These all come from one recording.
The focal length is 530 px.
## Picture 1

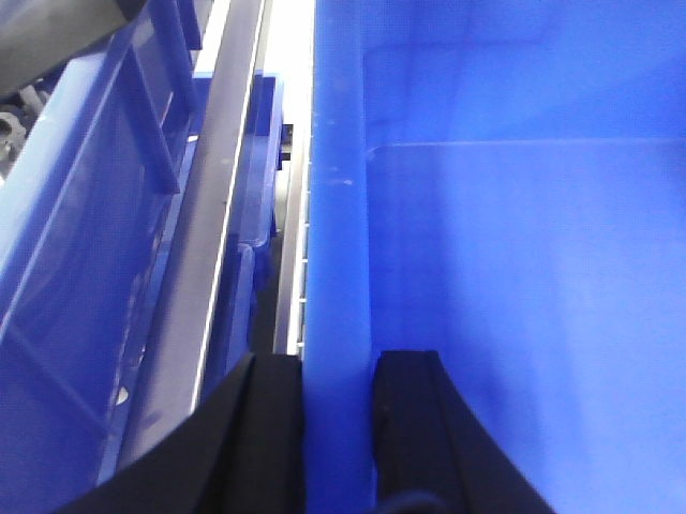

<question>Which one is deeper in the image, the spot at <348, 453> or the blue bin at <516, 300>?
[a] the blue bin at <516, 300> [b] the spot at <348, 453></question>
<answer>a</answer>
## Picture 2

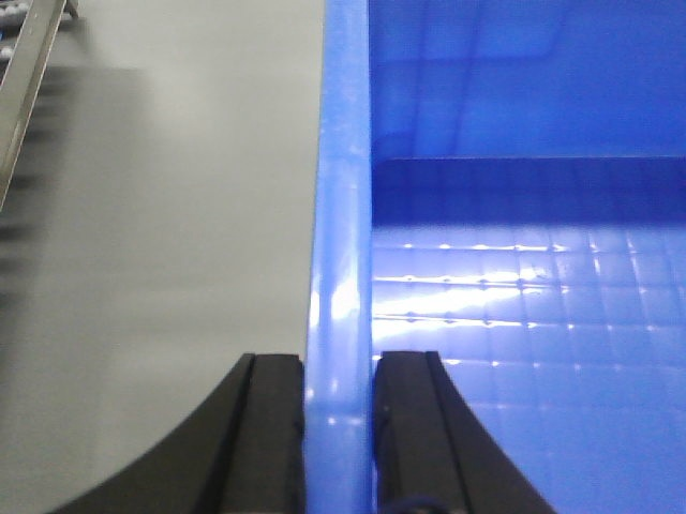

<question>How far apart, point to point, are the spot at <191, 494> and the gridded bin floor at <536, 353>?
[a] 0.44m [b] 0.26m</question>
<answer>b</answer>
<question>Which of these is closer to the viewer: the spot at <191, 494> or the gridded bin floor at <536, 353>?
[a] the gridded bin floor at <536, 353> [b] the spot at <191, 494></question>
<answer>b</answer>
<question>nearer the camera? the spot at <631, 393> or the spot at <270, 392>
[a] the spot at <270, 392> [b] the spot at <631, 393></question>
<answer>a</answer>
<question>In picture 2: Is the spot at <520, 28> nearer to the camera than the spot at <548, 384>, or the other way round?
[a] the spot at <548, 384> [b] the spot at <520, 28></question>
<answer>a</answer>
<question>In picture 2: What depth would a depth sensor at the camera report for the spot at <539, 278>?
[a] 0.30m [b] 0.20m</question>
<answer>a</answer>
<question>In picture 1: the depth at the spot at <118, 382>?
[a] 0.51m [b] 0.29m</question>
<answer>b</answer>
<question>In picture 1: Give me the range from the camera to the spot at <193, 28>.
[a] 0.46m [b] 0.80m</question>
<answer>a</answer>
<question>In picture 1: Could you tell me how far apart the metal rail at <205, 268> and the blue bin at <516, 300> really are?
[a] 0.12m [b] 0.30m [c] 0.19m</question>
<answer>c</answer>
